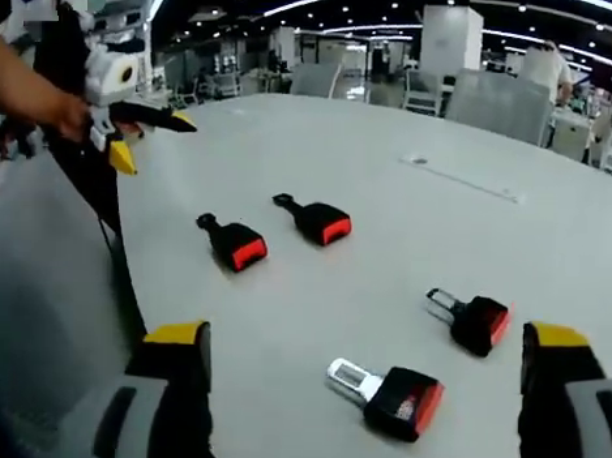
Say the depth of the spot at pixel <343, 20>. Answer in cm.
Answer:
It's 543.9 centimeters away.
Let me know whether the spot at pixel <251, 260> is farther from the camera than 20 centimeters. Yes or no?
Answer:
yes
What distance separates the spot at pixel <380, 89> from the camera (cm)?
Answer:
Roughly 541.0 centimeters from the viewpoint.
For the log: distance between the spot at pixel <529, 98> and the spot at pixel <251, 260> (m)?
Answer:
Roughly 1.151 meters.
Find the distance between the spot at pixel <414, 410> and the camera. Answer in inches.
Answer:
Somewhere near 5.6 inches.
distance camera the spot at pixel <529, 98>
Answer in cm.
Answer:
Roughly 72.7 centimeters.
